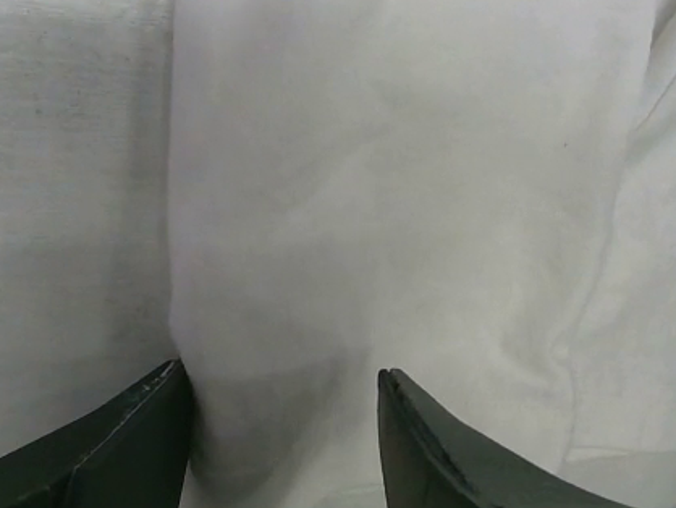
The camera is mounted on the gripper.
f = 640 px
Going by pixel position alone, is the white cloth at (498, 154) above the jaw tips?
yes
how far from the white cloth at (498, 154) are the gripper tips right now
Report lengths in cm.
7.5
